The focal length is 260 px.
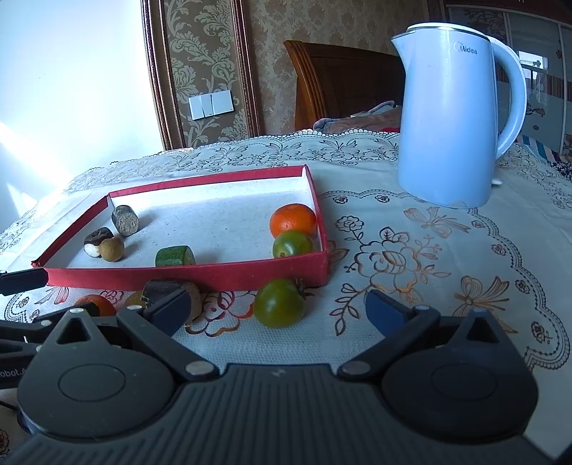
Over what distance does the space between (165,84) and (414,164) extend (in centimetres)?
85.9

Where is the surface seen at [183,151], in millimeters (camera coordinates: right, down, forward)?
(-248, -195, 652)

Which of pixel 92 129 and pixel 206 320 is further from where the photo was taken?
pixel 92 129

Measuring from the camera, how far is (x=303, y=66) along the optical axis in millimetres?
1053

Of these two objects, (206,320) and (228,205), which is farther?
(228,205)

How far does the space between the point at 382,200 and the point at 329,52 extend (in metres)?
1.22

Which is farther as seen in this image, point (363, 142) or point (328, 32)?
point (328, 32)

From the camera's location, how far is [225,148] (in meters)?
0.59

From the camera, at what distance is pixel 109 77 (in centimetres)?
69.5

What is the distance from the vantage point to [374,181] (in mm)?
362

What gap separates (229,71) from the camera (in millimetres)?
915

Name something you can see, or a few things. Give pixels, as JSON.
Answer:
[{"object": "lace-patterned cloth", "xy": [411, 229]}]

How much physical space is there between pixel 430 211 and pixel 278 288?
216 millimetres

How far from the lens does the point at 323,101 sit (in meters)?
1.14

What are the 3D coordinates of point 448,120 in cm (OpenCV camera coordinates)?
(20.0, -12.4, 24.7)

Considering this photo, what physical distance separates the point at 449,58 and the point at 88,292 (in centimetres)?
46.8

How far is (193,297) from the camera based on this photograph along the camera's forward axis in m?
0.19

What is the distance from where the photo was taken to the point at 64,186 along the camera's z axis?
61.3cm
